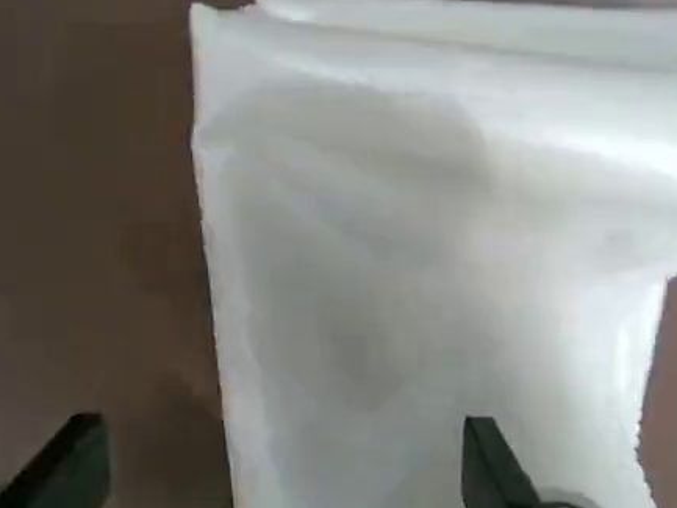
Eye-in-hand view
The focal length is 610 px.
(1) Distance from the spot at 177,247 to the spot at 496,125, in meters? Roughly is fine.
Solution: roughly 0.10 m
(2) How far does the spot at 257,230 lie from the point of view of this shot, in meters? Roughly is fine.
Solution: The spot at 257,230 sits about 0.18 m away.
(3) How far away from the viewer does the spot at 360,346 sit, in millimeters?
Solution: The camera is 196 mm from the spot at 360,346.
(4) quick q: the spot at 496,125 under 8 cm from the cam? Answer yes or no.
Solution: no
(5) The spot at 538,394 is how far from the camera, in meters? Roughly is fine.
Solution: Roughly 0.19 m from the viewpoint.
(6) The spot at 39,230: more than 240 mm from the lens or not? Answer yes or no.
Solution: no
